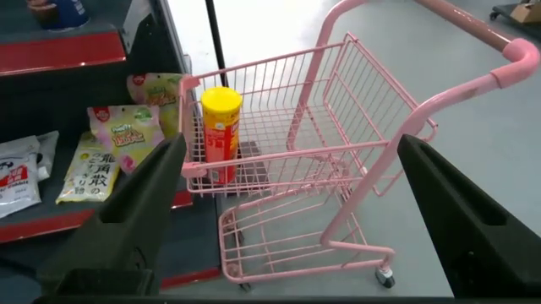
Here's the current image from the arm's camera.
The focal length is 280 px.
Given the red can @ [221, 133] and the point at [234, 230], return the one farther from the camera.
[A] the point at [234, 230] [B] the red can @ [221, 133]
[A]

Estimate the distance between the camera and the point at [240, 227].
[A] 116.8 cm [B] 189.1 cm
[A]

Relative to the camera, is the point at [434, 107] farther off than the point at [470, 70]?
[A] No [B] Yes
[A]

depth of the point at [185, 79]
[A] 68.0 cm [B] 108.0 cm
[A]

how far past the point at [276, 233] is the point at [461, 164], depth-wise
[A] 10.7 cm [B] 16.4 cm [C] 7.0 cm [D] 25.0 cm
[D]

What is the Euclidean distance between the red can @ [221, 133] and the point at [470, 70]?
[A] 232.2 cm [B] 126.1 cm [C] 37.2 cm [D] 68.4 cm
[A]

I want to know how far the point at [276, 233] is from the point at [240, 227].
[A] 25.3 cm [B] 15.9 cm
[B]

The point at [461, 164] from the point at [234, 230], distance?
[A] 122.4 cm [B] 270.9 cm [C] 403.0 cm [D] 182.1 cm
[A]

